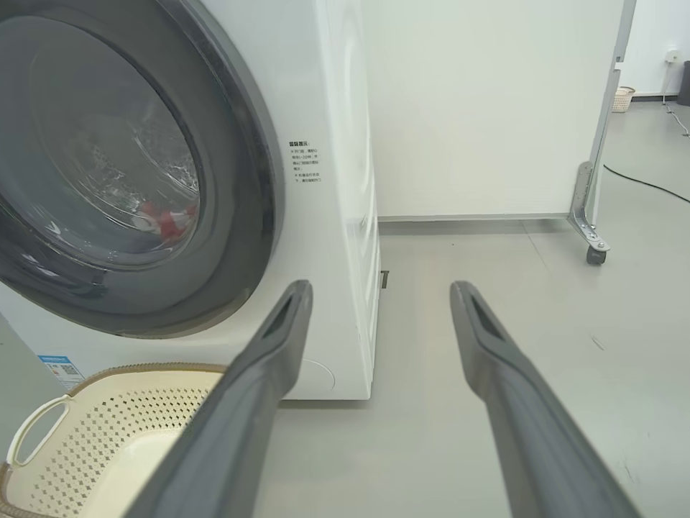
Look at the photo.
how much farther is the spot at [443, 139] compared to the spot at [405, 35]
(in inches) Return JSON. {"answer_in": 4.8}
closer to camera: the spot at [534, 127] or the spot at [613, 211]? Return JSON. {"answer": "spot at [534, 127]"}
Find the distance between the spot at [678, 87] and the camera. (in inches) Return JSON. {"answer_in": 83.0}
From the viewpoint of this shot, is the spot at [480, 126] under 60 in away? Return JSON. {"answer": true}
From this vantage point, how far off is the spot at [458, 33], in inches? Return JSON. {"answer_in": 28.8}
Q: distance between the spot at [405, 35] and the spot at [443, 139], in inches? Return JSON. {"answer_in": 9.8}
